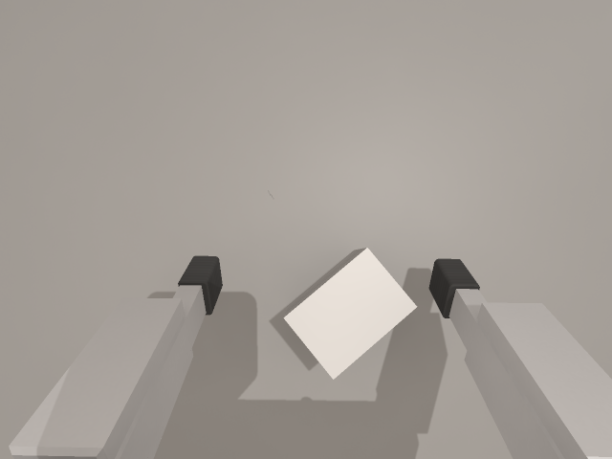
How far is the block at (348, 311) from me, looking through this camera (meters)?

Roughly 0.115 meters.

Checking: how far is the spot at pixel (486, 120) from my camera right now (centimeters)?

Roughly 15.2 centimeters.

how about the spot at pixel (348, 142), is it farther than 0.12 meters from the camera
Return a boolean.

True

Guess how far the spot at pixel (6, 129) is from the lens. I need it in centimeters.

Roughly 14.8 centimeters.

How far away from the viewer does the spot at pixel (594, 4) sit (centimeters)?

Roughly 15.8 centimeters.

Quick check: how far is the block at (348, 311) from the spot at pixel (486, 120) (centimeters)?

Roughly 10.8 centimeters.

